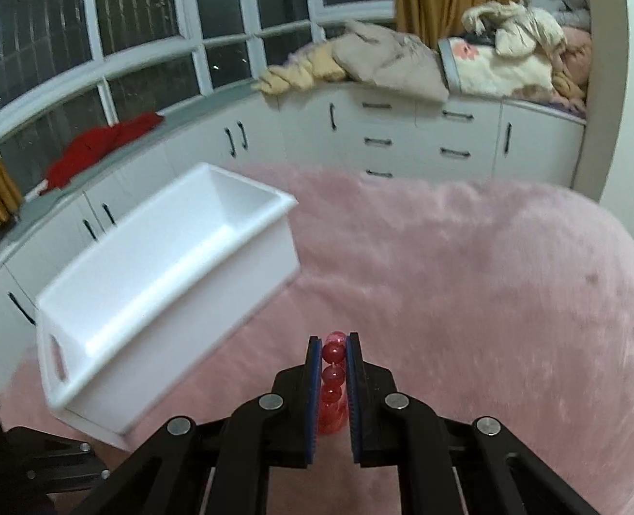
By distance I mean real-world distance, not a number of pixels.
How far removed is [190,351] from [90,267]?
0.174 meters

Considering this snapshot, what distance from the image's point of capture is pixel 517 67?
732 mm

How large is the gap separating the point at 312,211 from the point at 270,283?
0.126 m

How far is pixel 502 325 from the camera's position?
0.683 feet

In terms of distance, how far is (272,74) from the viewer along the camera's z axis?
1.302 meters

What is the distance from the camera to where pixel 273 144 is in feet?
4.783

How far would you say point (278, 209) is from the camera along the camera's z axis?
10.05 inches

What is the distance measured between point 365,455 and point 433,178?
1.373m

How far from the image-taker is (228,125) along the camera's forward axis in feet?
3.823

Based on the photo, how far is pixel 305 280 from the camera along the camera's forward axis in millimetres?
321

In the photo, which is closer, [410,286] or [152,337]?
[152,337]

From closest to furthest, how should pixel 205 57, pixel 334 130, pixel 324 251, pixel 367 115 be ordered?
pixel 324 251 → pixel 367 115 → pixel 334 130 → pixel 205 57

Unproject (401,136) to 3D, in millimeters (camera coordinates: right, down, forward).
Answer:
(371, -541, 1209)

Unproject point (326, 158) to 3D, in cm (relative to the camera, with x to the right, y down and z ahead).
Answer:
(4.5, -51.5, 148.8)

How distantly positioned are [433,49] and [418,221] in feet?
4.549

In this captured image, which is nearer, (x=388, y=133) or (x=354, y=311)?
(x=354, y=311)

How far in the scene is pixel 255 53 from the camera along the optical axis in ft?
6.033

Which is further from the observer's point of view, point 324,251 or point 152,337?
point 324,251

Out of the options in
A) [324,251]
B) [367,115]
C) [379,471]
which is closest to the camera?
[379,471]

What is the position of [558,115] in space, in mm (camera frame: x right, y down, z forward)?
(910, -562, 758)

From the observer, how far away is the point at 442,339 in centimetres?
23.2

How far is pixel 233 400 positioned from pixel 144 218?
0.784 ft

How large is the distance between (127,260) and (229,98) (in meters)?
1.264
